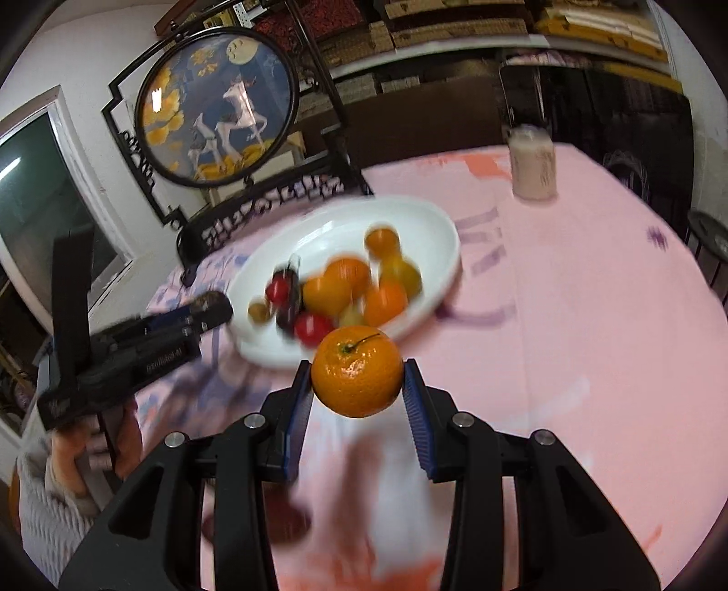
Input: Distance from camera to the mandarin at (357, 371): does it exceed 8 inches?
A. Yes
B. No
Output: B
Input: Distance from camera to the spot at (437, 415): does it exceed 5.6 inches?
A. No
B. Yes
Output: A
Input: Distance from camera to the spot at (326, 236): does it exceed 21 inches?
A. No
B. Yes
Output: A
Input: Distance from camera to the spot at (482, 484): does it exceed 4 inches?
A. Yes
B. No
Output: B
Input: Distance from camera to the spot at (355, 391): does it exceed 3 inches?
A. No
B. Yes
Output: B
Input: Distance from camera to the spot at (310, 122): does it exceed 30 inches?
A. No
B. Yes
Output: B
